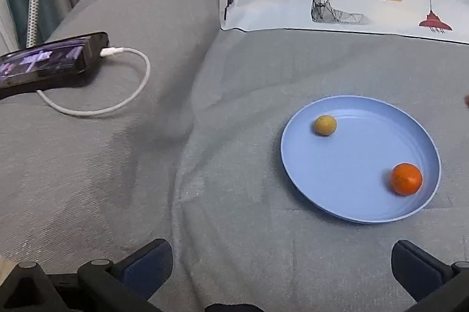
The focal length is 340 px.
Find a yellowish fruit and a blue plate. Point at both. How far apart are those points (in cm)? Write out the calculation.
Yellowish fruit: pixel (325, 126), depth ≈ 42.2 cm
Blue plate: pixel (343, 170), depth ≈ 39.8 cm
Gap in the image plane ≈ 5.9 cm
Depth gap = 42.2 - 39.8 = 2.4 cm
Total distance = √(gap in the image plane² + depth gap²) = √(5.9² + 2.4²) = 6.4 cm
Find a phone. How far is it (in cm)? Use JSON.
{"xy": [63, 62], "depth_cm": 26.0}
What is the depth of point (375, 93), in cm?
49.4
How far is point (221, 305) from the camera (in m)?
0.30
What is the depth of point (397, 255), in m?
0.13
